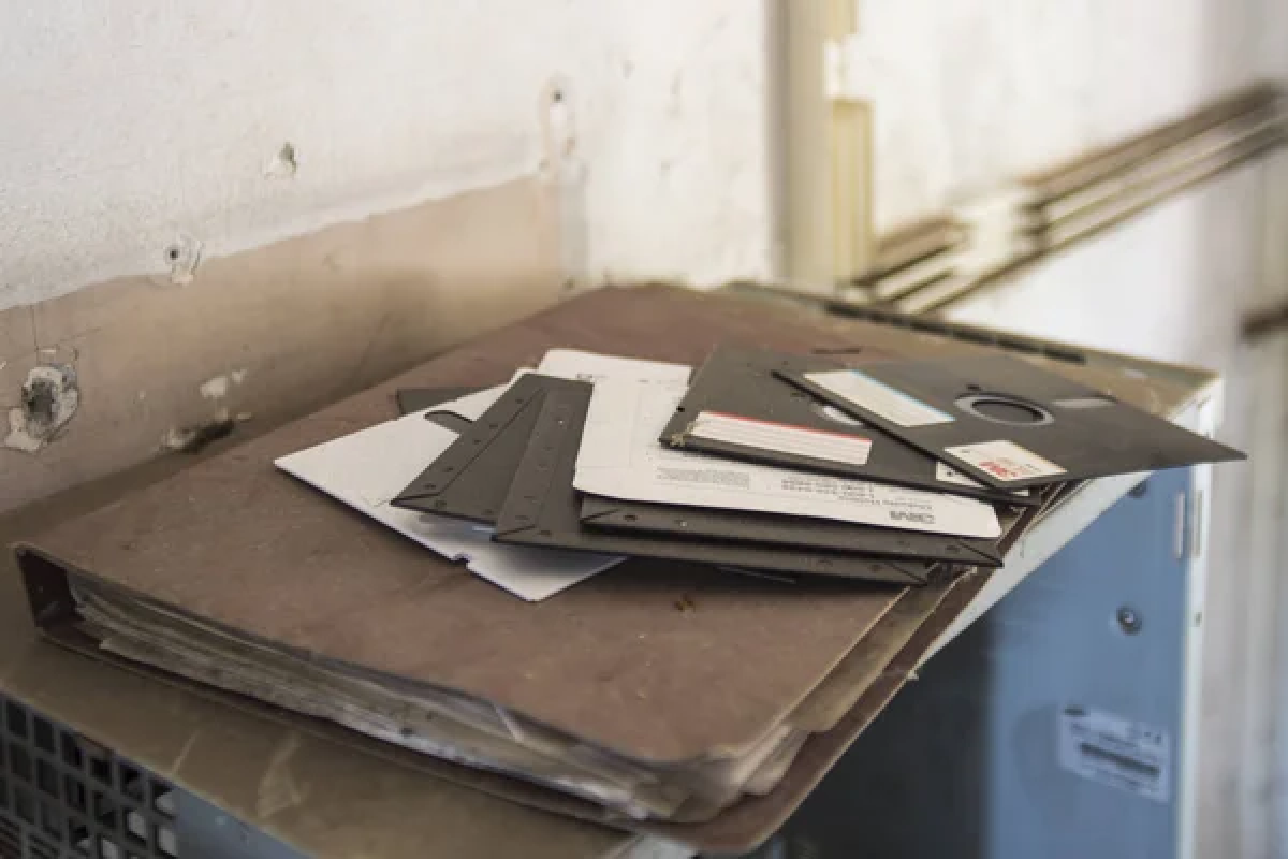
(1) Say which is more distant from the camera: the worn cardboard folder @ (x=492, y=641) or the floppy disk hub ring.
Solution: The floppy disk hub ring
(2) How long do you think the worn cardboard folder @ (x=492, y=641) is?
Solution: Around 30.4 centimetres
(3) Need the white paper sheet @ (x=741, y=482)'s length.
Solution: Around 14.7 centimetres
(4) How long do you think the floppy disk hub ring is?
Solution: Around 3.9 centimetres
(5) How long would the white sticker @ (x=782, y=439) be if I held it up to a ruler?
Solution: Around 6.4 centimetres
